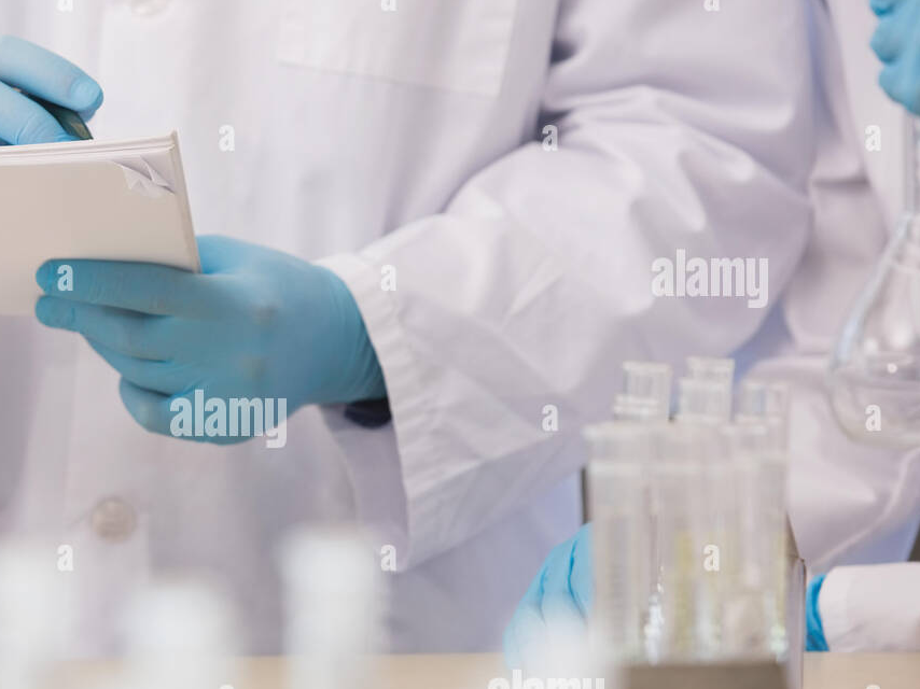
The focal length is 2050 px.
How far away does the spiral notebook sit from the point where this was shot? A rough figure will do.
96 centimetres

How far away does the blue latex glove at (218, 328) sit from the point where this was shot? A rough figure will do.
113 centimetres

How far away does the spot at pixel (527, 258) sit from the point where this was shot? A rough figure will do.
120 centimetres

